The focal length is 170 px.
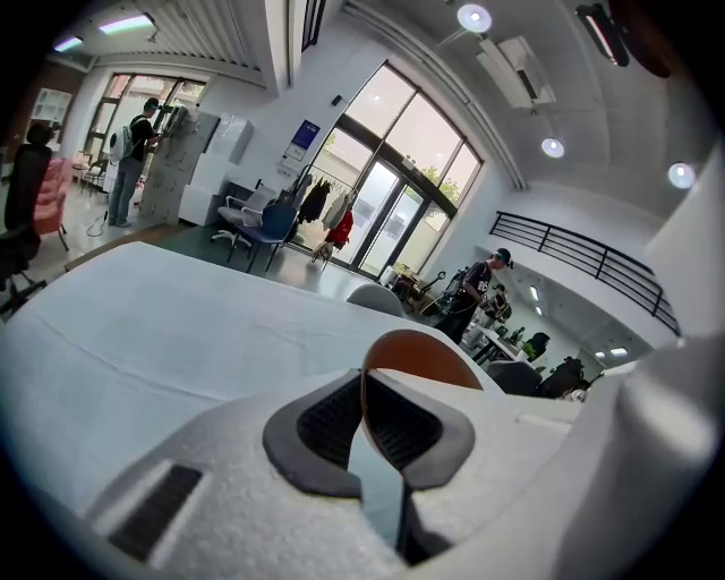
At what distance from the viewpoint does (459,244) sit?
416.9 cm

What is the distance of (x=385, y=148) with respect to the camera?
2.957 meters

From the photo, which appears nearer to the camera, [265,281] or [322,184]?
[265,281]

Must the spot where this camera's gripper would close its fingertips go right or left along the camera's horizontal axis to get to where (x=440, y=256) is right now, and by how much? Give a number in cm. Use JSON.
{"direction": "right", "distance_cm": 196.7}

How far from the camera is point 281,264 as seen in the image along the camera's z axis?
2.359 meters

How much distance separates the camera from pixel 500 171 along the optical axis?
12.085ft

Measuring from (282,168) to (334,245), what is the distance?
62.86 inches

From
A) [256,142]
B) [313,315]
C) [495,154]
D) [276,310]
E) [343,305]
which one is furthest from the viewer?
[495,154]

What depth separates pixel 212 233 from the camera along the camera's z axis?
187.6 cm

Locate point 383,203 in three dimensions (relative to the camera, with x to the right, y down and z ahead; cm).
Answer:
(44.8, -176.4, 350.4)

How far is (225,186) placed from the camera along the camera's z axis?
1.940 m

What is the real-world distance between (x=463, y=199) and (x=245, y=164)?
4.998 meters

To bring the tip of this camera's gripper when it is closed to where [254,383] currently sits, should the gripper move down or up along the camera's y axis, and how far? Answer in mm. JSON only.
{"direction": "down", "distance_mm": 74}

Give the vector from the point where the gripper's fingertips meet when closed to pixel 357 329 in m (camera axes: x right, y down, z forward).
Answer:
(-0.022, 0.061, 0.317)

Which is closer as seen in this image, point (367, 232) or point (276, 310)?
point (276, 310)

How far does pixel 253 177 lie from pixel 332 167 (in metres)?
1.437

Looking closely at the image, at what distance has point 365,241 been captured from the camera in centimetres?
373.6

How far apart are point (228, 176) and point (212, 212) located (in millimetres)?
588

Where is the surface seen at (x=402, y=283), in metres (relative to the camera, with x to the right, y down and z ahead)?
(0.878, -0.010, 3.703)

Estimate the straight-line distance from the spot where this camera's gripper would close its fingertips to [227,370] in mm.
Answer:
199

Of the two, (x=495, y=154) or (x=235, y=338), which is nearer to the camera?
(x=235, y=338)

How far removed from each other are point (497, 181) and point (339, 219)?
4.884m

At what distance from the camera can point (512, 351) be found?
1258 millimetres

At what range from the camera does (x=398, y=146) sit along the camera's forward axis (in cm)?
302.5

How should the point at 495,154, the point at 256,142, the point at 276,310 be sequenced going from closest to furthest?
the point at 276,310 < the point at 256,142 < the point at 495,154

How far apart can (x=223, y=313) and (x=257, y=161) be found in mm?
3099

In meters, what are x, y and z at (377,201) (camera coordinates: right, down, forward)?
(0.320, -1.788, 3.451)
